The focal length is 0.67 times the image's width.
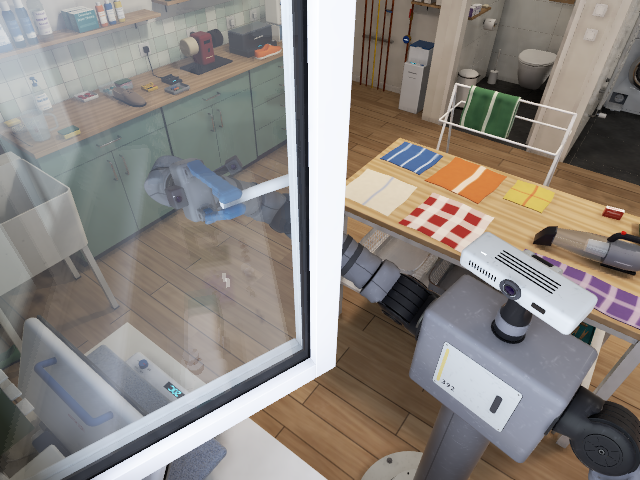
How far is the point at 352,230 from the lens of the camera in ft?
10.459

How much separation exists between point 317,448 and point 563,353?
56.70 inches

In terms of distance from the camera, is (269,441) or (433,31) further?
(433,31)

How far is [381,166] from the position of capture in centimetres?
223.5

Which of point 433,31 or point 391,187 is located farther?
point 433,31

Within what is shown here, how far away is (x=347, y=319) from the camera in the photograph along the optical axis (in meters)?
2.575

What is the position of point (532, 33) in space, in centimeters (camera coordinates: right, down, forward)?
(238.3, -231.6, 490.1)

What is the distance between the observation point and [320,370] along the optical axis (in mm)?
846

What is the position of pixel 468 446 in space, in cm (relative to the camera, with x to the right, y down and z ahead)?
(39.2, 54.5, 115.3)

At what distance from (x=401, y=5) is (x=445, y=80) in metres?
1.013

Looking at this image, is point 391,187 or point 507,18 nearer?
point 391,187

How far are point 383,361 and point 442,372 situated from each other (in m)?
1.396

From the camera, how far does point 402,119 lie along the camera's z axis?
4.543 m

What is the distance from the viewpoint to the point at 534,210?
196.5 centimetres

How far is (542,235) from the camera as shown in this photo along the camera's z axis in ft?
5.761

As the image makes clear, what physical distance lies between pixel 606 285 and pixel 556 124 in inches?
104.82

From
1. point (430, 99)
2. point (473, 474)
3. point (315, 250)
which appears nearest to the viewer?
point (315, 250)

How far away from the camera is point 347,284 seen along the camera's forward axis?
2.378 meters

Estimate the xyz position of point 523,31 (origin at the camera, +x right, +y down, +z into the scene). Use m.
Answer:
(2.302, -2.358, 4.943)

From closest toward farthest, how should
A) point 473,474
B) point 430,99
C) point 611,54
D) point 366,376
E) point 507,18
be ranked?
point 473,474, point 366,376, point 611,54, point 430,99, point 507,18

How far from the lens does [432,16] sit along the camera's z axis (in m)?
4.372

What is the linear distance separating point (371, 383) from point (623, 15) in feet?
10.340

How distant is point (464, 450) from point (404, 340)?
1298mm
